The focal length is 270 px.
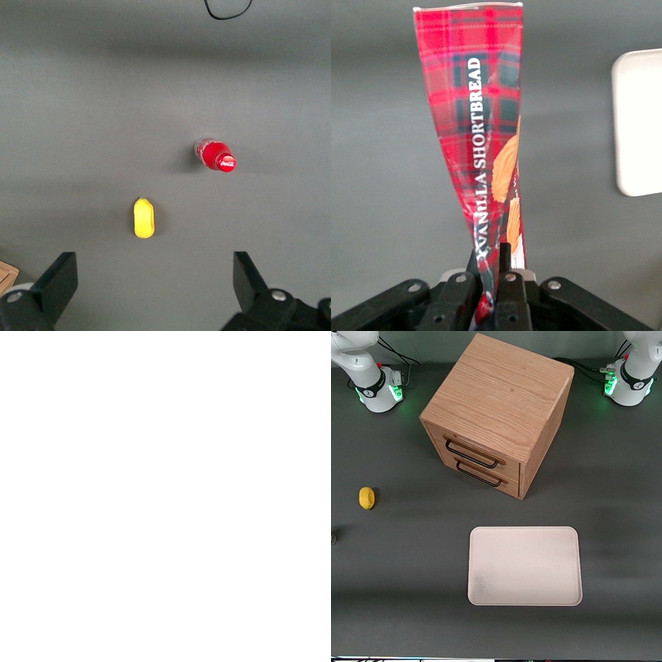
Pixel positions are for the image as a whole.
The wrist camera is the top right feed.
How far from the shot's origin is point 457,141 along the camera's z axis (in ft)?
0.34

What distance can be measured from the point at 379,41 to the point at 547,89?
0.29 m

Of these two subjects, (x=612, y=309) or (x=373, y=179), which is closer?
(x=612, y=309)

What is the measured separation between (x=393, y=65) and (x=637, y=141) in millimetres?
452

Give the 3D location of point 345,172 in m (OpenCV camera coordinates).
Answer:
(-0.256, 0.011, 0.466)

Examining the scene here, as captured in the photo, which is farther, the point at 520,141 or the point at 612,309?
the point at 520,141

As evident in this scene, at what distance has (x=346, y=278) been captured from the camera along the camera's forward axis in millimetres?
496

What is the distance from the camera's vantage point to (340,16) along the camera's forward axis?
431 mm

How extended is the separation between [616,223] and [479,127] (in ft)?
1.64

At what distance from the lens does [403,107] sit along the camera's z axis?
45.7 centimetres

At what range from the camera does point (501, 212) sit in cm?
11.2

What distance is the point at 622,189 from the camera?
1.663 ft

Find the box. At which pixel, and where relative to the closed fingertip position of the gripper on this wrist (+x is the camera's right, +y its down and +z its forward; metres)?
(480, 138), offset (-0.002, -0.065, -0.059)

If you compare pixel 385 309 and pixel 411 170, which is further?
pixel 411 170

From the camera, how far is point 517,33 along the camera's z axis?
99mm

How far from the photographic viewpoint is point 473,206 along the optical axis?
0.352 feet

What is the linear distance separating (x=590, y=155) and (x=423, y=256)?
361mm

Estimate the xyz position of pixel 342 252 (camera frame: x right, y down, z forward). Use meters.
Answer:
(-0.276, 0.156, 0.488)
